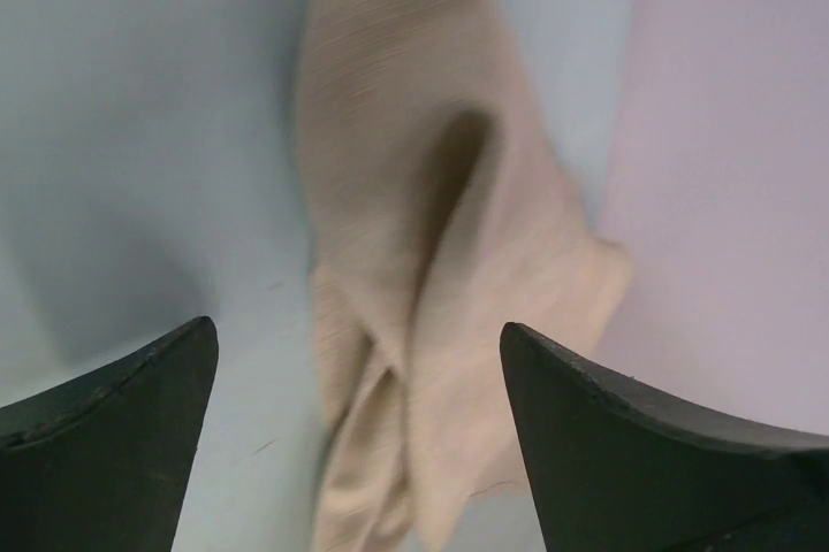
> how far sideways is the fabric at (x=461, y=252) from the tool tip
0.037 meters right
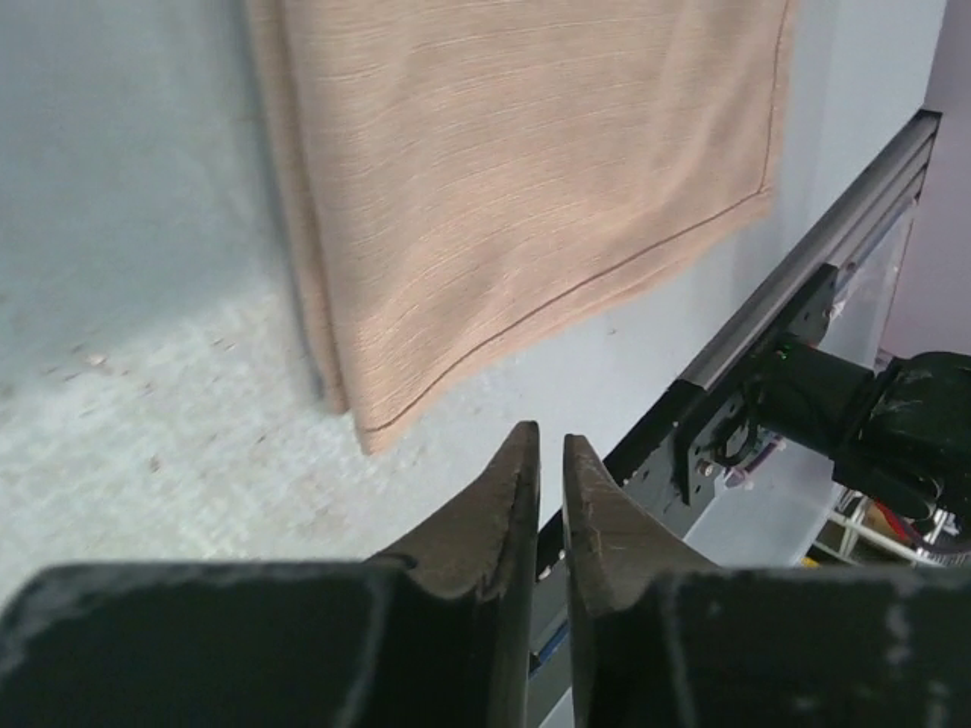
> how far sideways is the fabric at (x=527, y=143) from the tool tip
0.007 meters left
